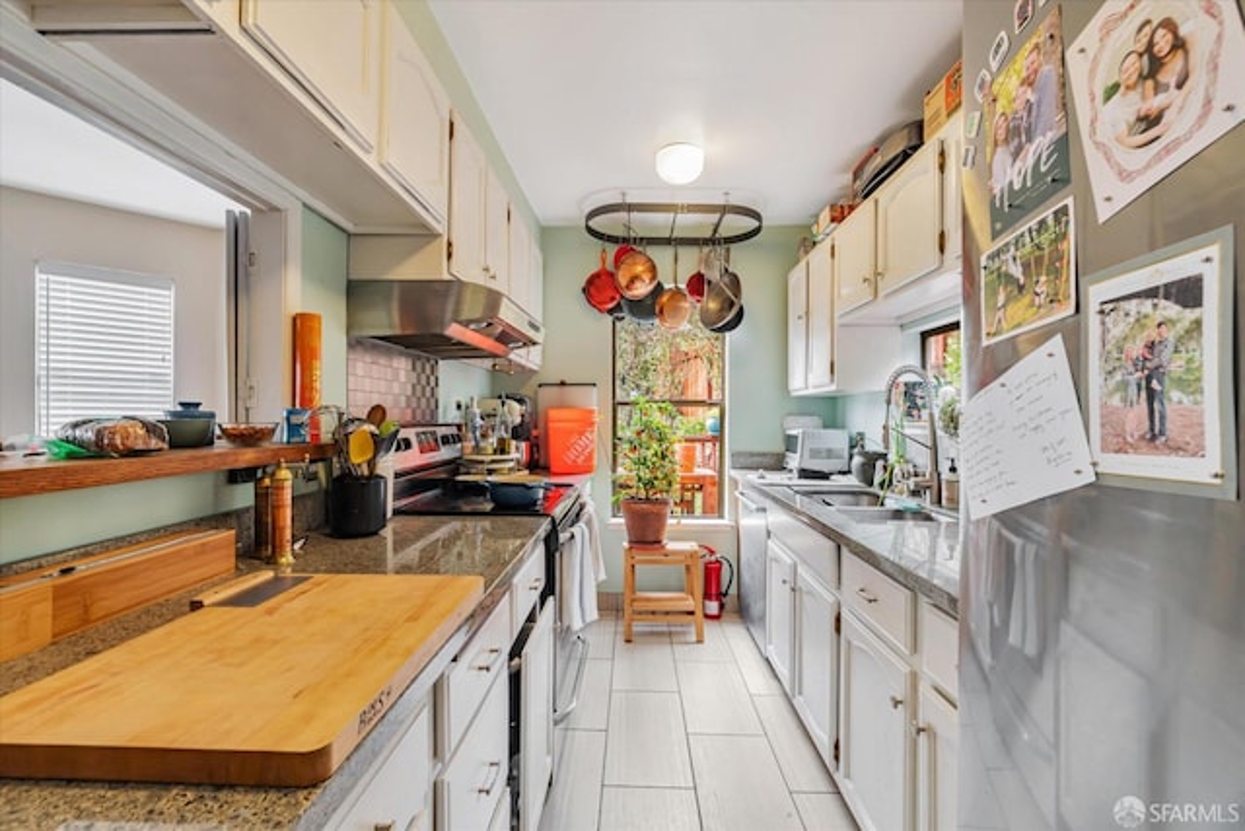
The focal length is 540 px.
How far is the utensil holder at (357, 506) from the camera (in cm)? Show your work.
Edges: (354, 474), (354, 538)
Physical span ≈ 16.9 cm
Span in the image = 538 - 474 = 64 px
Depth = focal length × physical span / span in the image = 540 × 16.9 / 64 = 142.6 cm
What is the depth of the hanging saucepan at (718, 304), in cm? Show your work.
Edges: (724, 269), (724, 333)
Physical span ≈ 38.1 cm
Span in the image = 333 - 269 = 64 px
Depth = focal length × physical span / span in the image = 540 × 38.1 / 64 = 321.5 cm
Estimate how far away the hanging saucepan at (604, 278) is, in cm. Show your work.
Edges: (600, 251), (617, 308)
Physical span ≈ 35.6 cm
Span in the image = √((617 - 600)² + (308 - 251)²) = 59 px
Depth = focal length × physical span / span in the image = 540 × 35.6 / 59 = 325.8 cm
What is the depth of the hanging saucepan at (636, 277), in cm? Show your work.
Edges: (636, 248), (636, 300)
Physical span ≈ 29.8 cm
Span in the image = 300 - 248 = 52 px
Depth = focal length × physical span / span in the image = 540 × 29.8 / 52 = 309.5 cm
